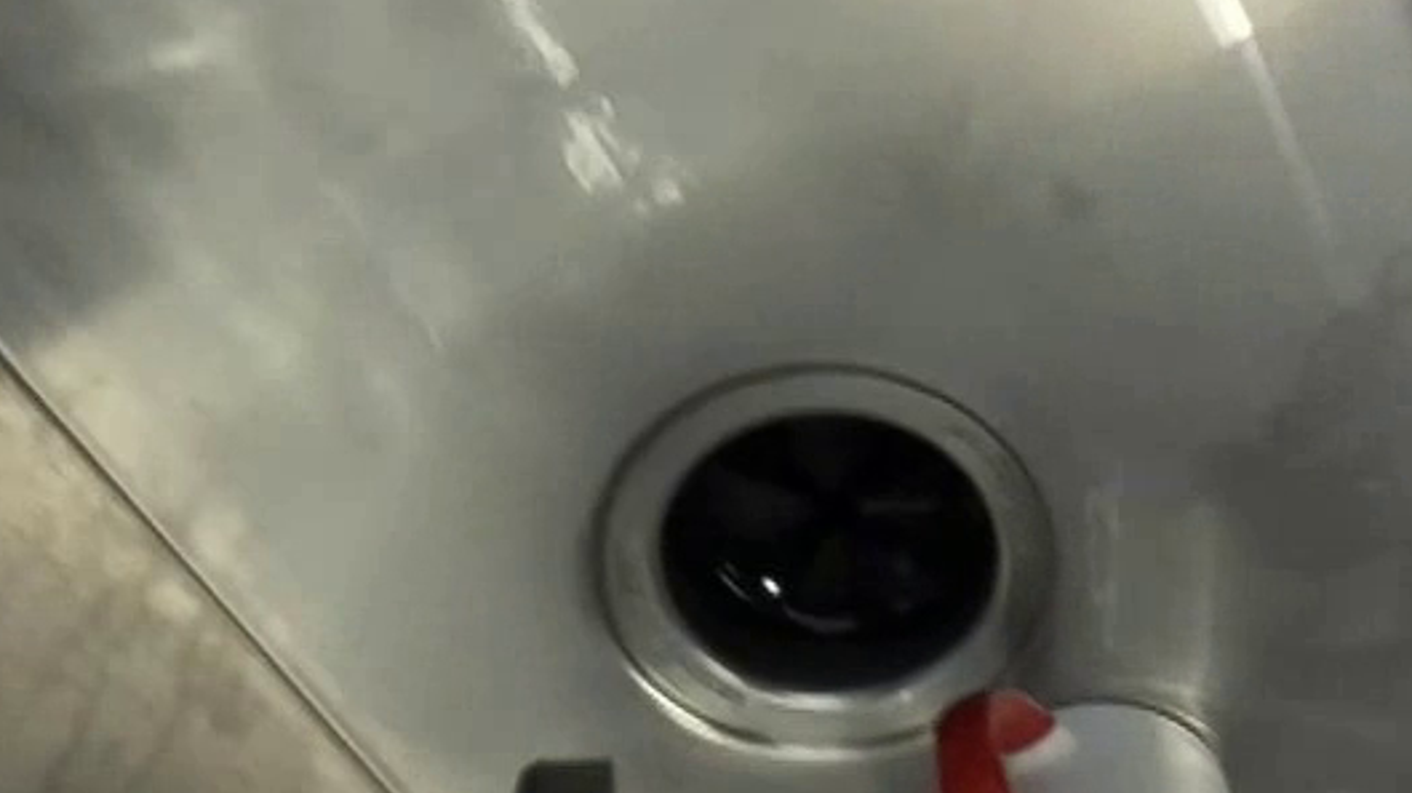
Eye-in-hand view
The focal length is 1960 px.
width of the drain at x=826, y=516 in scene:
0.11 m
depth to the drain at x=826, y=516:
0.51 m
